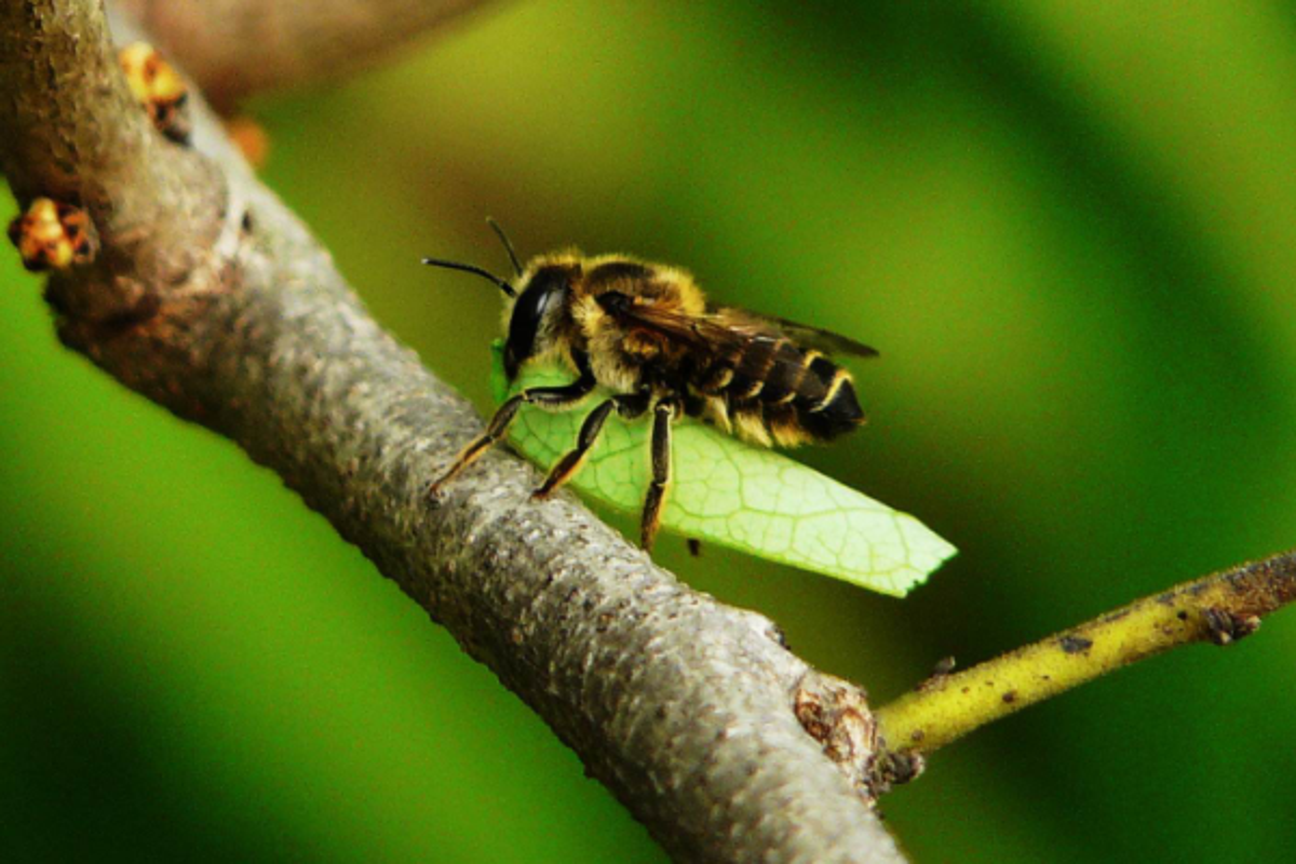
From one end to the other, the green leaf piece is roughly 14 millimetres.
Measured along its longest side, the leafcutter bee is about 17 millimetres.
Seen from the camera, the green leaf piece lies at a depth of 62 millimetres.
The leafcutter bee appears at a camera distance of 76 millimetres.
